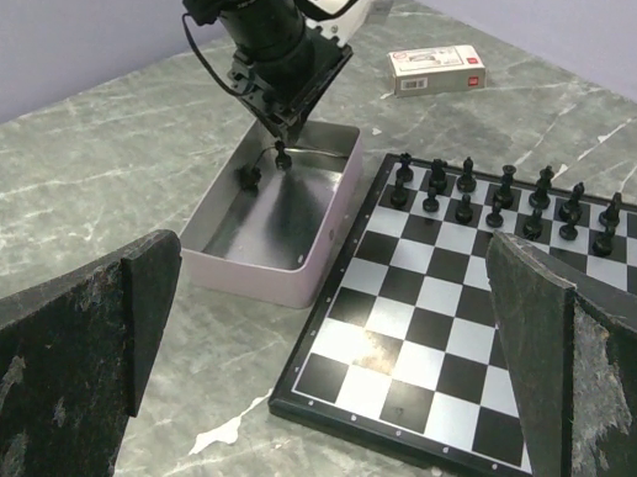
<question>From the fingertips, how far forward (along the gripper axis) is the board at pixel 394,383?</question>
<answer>5.1 centimetres.</answer>
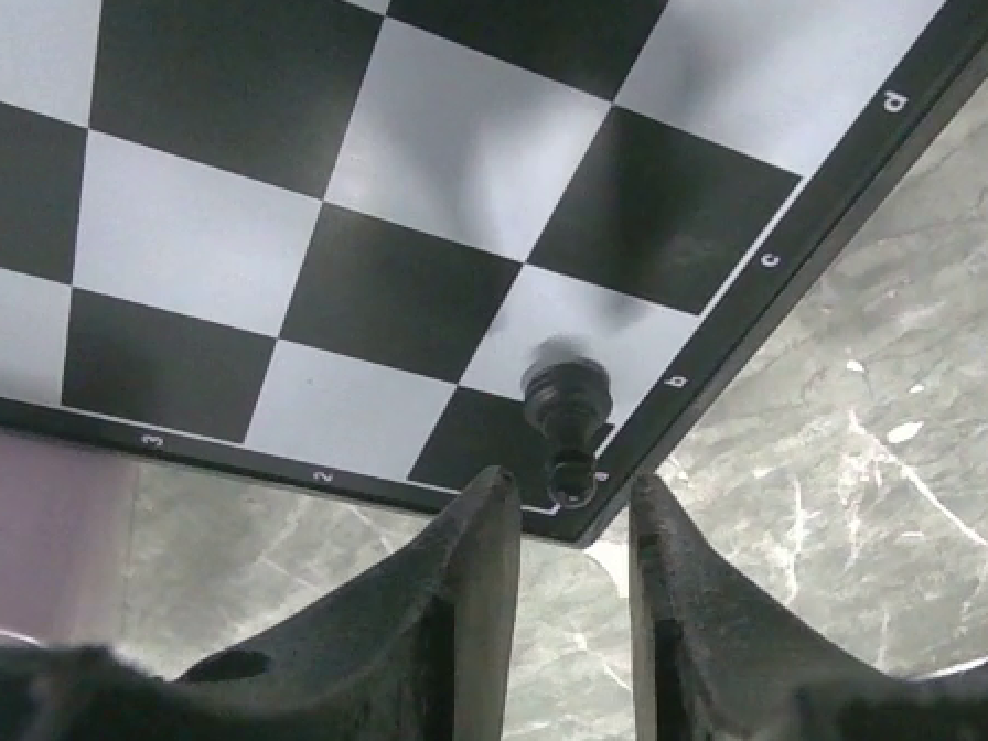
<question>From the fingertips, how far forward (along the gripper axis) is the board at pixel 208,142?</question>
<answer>2.4 centimetres.</answer>
